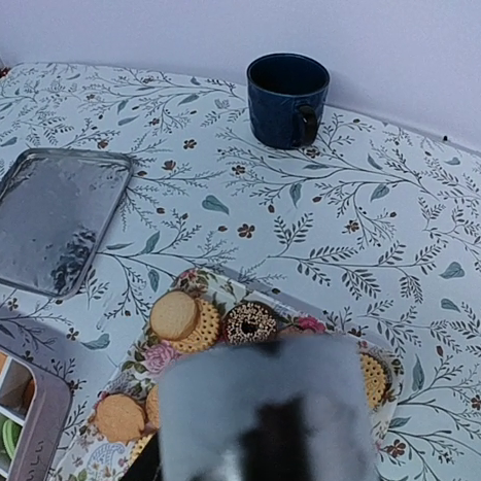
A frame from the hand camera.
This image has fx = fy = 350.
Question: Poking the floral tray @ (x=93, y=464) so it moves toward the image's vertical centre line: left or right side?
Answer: left

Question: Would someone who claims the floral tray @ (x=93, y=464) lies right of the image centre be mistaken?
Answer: yes

